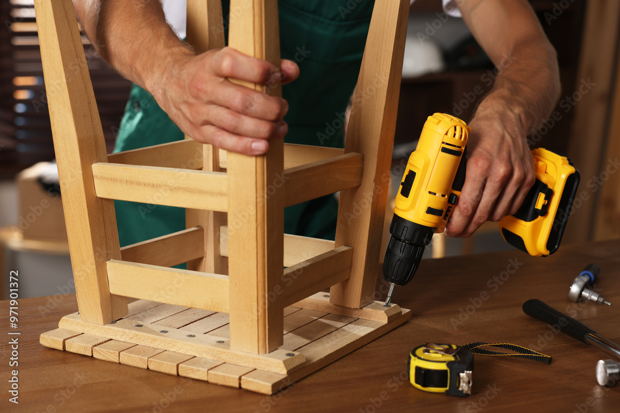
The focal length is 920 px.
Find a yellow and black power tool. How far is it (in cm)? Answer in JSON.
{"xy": [444, 191], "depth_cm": 95.8}
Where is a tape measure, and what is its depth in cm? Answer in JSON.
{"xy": [456, 365], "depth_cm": 84.9}
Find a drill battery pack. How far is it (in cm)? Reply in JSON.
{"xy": [544, 206], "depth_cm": 101.3}
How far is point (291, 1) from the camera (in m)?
1.209
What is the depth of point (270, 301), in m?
0.866
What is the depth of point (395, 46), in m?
0.956
